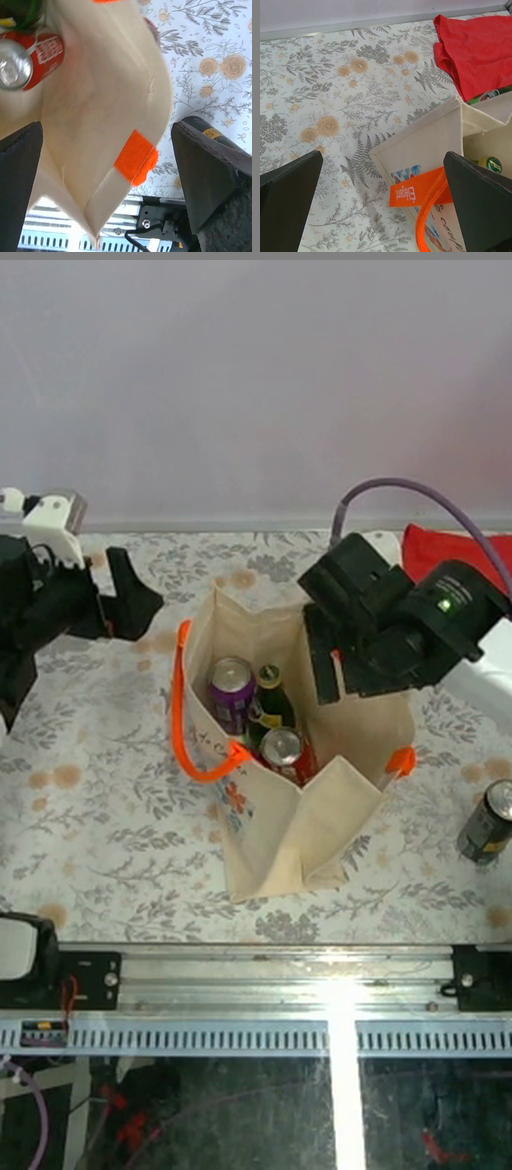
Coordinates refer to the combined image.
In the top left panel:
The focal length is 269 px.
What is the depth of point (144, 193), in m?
0.465
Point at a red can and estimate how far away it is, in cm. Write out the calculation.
Position in the image: (17, 64)
Edges: (20, 32), (26, 89)
Size in the image = √((26 - 20)² + (89 - 32)²) = 57 px
Actual size ≈ 6.0 cm
Depth = focal length × actual size / size in the image = 269 × 6.0 / 57 = 28.3 cm
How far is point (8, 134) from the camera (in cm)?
39.2
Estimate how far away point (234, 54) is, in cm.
41.1
